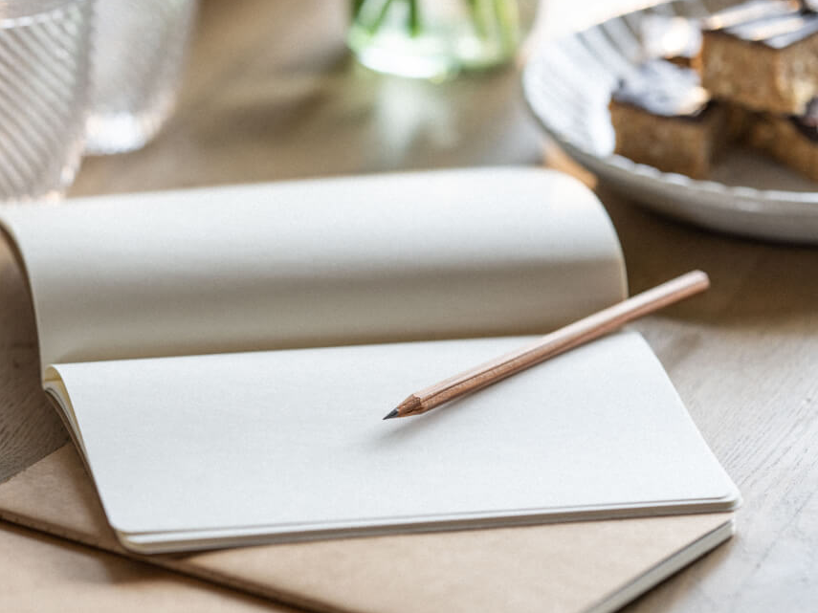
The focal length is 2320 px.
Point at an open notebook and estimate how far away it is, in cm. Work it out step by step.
Pixel: (330, 343)
Opposite edges: (41, 328), (674, 393)
Apparent span = √((674 − 41)² + (393 − 328)²) = 636 px
Physical span ≈ 21.4 cm
Distance = focal length × physical span / apparent span = 2320 × 21.4 / 636 = 78.1 cm
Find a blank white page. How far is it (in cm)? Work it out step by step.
Pixel: (367, 463)
Opposite edges: (78, 443), (702, 443)
Apparent span = 702 − 78 = 624 px
Physical span ≈ 19.7 cm
Distance = focal length × physical span / apparent span = 2320 × 19.7 / 624 = 73.2 cm
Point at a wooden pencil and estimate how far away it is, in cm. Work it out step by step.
Pixel: (552, 344)
Opposite edges: (386, 417), (707, 277)
Apparent span = √((707 − 386)² + (417 − 277)²) = 350 px
Physical span ≈ 11.8 cm
Distance = focal length × physical span / apparent span = 2320 × 11.8 / 350 = 78.2 cm
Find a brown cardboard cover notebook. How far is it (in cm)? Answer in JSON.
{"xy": [409, 570], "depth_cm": 68.6}
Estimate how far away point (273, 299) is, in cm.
80.1
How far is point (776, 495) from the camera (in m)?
0.742
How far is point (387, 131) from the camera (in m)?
0.988
